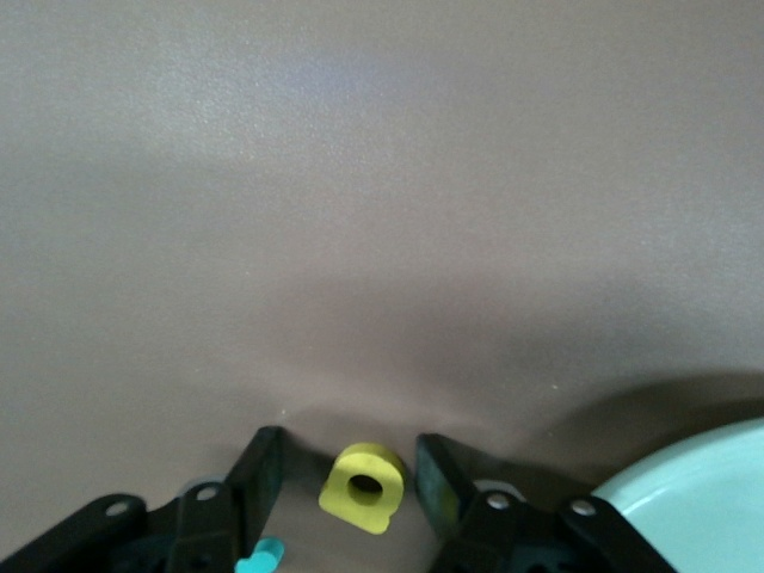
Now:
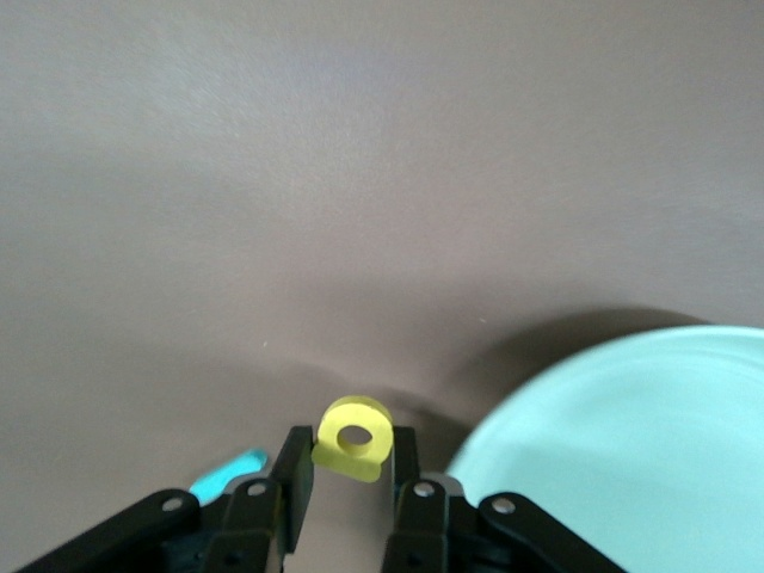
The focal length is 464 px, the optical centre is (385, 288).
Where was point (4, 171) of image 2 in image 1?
out of view
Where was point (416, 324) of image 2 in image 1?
[470, 392]
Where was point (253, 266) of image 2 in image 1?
[268, 318]
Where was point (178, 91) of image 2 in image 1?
[179, 102]
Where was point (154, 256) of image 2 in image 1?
[147, 303]
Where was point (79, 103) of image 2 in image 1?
[58, 116]
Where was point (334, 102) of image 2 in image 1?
[373, 116]
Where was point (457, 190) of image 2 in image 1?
[526, 227]
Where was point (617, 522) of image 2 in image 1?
out of view
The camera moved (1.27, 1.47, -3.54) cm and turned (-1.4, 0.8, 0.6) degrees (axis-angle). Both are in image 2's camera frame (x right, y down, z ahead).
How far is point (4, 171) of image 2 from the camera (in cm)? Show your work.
In image 1: out of view, so can't triangulate
Depth by eye ≈ 18.1 cm
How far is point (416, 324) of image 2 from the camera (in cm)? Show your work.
In image 1: (470, 392)
Lens distortion: small
Without the rotation = (470, 392) rotated by (1.4, -0.8, -0.6) degrees = (464, 379)
Disparity in y = 379 - 324 = 55 px
Pixels from centre = 379 - 288 = 91 px
Depth = (focal length * move down - pixels from centre * move ahead) / disparity = (464 * 1.47 - 91 * (-3.54)) / 55 = (682.08 - (-322.14)) / 55 = 1004.22 / 55 = 18.3 cm
